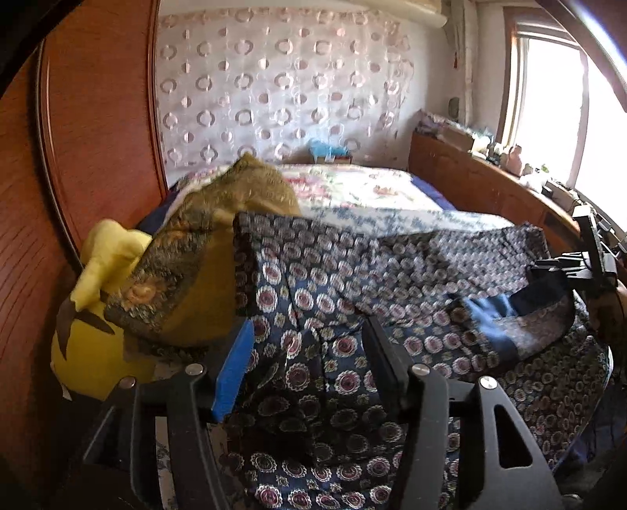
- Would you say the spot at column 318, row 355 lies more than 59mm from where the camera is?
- yes
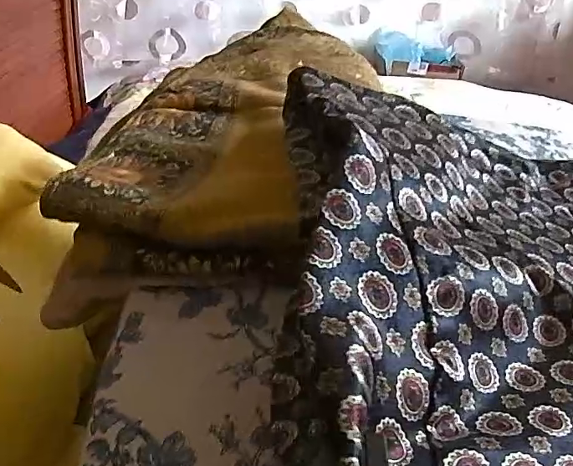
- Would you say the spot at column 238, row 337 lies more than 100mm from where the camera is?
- yes
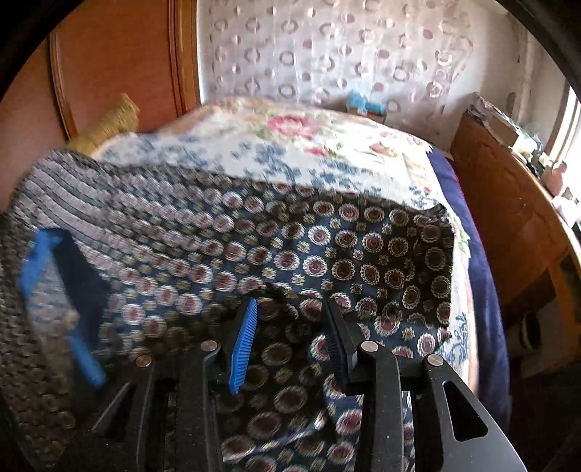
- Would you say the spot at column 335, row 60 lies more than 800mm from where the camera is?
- yes
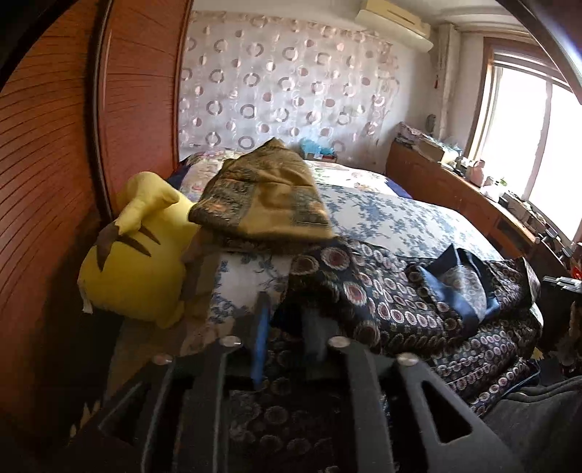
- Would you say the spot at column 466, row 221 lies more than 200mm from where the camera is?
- yes
